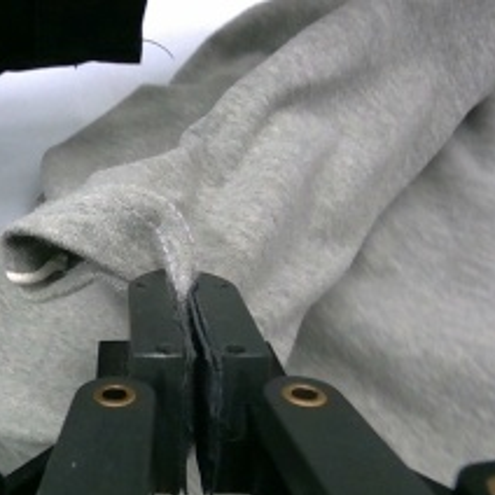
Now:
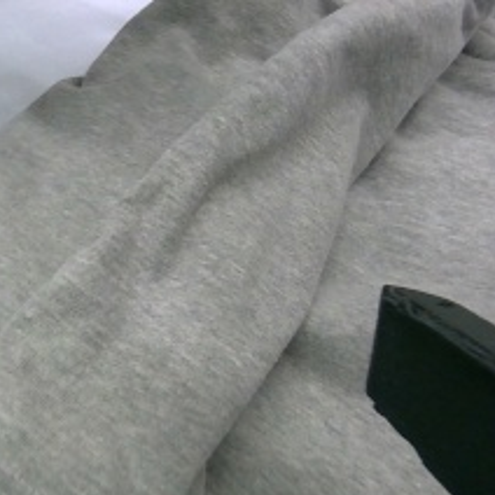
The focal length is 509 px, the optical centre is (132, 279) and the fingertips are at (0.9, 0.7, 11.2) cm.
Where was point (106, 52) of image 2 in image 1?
[189, 63]
